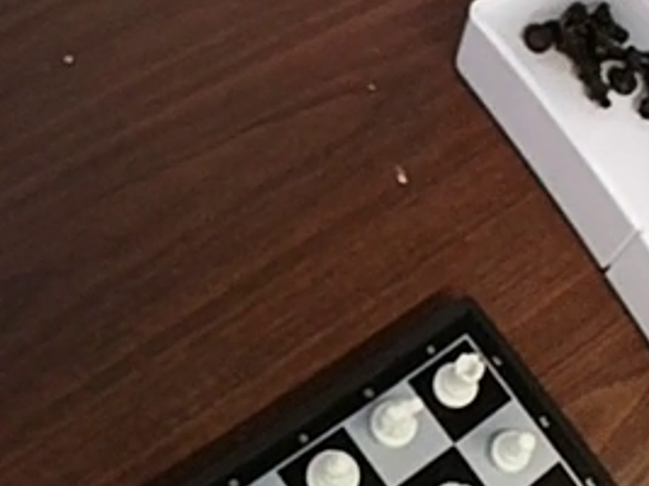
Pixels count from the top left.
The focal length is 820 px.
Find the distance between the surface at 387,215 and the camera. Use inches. Depth: 14.6 in.
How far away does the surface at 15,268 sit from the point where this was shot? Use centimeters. The surface at 15,268 sits about 34.7 cm away.
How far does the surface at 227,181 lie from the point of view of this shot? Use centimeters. Depth: 37.4 cm.
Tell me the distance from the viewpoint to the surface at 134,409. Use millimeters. It's 324 mm away.
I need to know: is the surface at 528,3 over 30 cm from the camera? Yes
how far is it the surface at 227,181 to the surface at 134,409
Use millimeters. Around 113 mm, point to point.
